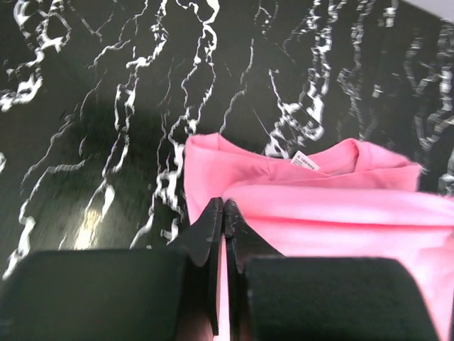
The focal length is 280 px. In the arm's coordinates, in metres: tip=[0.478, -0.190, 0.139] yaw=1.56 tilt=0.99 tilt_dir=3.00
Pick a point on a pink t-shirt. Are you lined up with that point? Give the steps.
Pink t-shirt: pixel (340, 206)
Spot straight below the gripper: (201, 207)
Error right in the picture ~ 0.108 m
Error up in the picture ~ 0.002 m
Picture right, in the arm's axes = (cos(yaw), sin(yaw)) = (cos(1.56), sin(1.56)) = (0.011, 1.000)
Picture up, in the arm's axes = (-sin(yaw), cos(yaw)) = (-1.000, 0.011)
Move = error right * picture right + error up * picture up = 0.108 * (0.011, 1.000) + 0.002 * (-1.000, 0.011) = (-0.001, 0.108) m
Target = tip + move = (0.478, -0.190) + (-0.001, 0.108) = (0.477, -0.082) m
Length of the move = sqrt((-0.001)**2 + 0.108**2) = 0.108 m
Lined up (within 0.02 m)? 0.108 >= 0.02, so no
